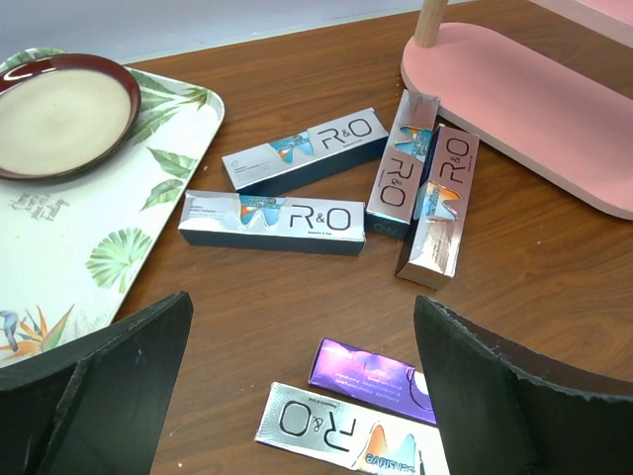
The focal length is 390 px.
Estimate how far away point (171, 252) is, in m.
0.409
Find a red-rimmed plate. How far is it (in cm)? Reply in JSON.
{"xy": [69, 106], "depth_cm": 47.1}
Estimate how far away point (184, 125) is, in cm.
48.0
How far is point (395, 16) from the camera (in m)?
0.602
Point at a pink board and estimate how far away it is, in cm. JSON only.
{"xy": [559, 123], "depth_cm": 48.0}
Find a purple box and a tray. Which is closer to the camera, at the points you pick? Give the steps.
Purple box: at (372, 378), depth ≈ 32.0 cm
Tray: at (77, 237), depth ≈ 40.5 cm
Depths: 32.0 < 40.5
Closer to the camera: purple box
